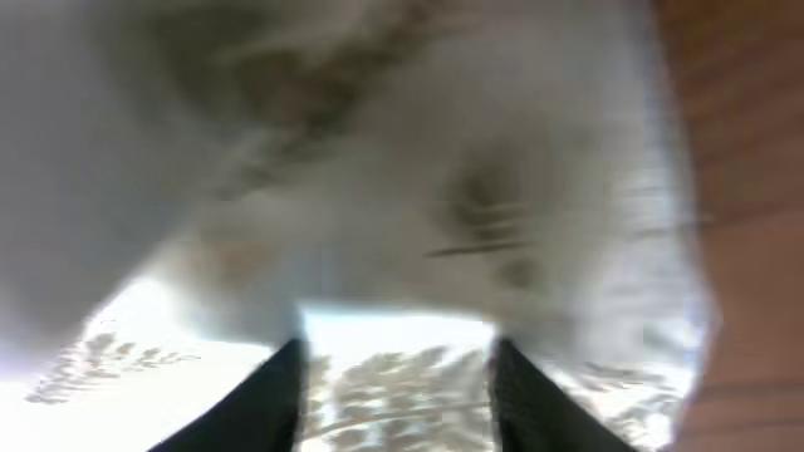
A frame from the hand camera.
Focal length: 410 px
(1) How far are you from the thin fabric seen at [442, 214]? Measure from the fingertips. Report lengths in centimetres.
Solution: That's about 4.0 cm.
